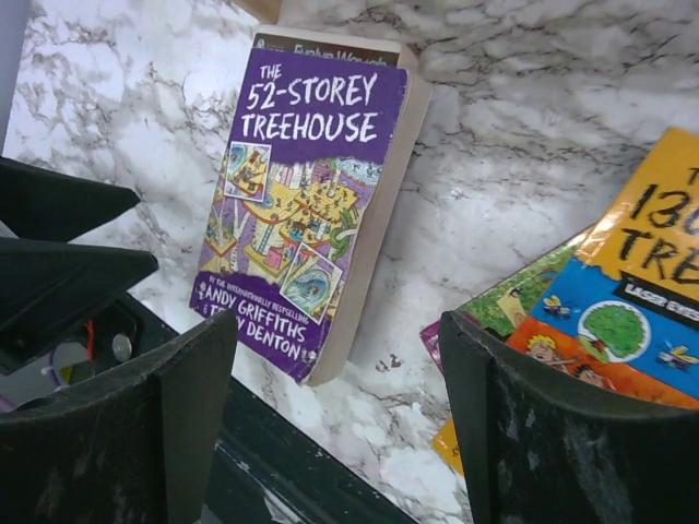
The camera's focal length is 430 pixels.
1. Which way would a fan aimed from the purple book at 317,119 at the orange book at 615,322 push the air, left or right as seen by the camera?
right
2. After applying np.flipud to the image, which would appear lower, the purple book at 317,119 or the orange book at 615,322?
the purple book
3. If this photo is mirrored horizontally, which side of the purple book at 317,119 will the orange book at 615,322 be on, right or left?
left
